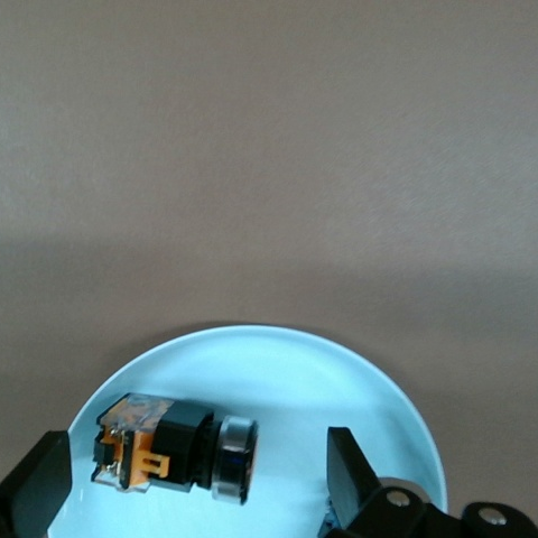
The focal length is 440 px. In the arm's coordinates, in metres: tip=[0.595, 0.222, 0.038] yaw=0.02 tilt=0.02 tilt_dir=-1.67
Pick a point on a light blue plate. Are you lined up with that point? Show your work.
Light blue plate: at (290, 380)
Spot straight below the gripper: (207, 391)
Offset right in the picture ≈ 0.040 m
Offset up in the picture ≈ 0.005 m
Picture right, in the arm's axes = (cos(yaw), sin(yaw)) = (cos(0.02), sin(0.02)) = (1.000, 0.020)
Picture up, in the arm's axes = (-sin(yaw), cos(yaw)) = (-0.020, 1.000)
Move = offset right · picture right + offset up · picture up = 0.040 · (1.000, 0.020) + 0.005 · (-0.020, 1.000) = (0.040, 0.006) m
Goal = tip + move = (0.595, 0.222) + (0.040, 0.006) = (0.635, 0.228) m
Distance to move = √(0.040² + 0.006²) = 0.040 m
Lined up (within 0.02 m)? 0.040 ≥ 0.02, so no
